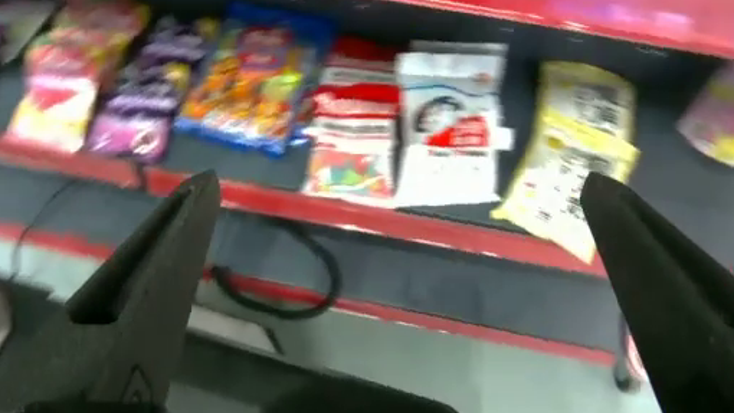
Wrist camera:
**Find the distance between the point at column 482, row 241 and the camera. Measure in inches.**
25.2 inches.

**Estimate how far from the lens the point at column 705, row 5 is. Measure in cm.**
25.8 centimeters.

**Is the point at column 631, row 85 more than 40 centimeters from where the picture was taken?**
Yes.

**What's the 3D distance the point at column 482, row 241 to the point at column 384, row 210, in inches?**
5.4 inches.

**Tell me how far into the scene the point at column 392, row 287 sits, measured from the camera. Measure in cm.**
99.3 centimeters.

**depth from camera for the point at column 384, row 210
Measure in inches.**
25.0 inches.

